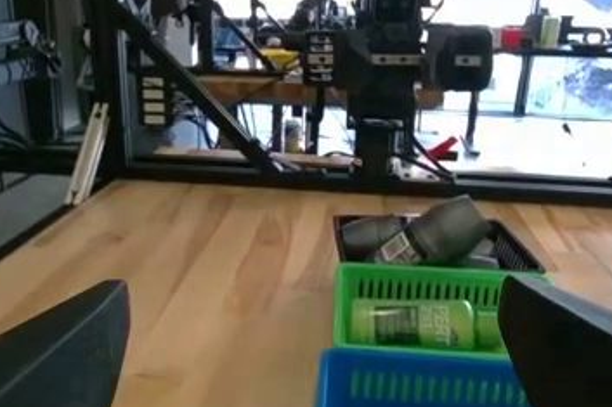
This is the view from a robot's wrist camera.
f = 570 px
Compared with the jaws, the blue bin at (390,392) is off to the right.
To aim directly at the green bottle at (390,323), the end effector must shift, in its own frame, down.
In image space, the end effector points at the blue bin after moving down.
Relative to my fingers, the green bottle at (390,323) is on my right.
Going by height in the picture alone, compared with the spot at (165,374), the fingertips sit higher.
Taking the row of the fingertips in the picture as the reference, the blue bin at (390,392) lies below it.
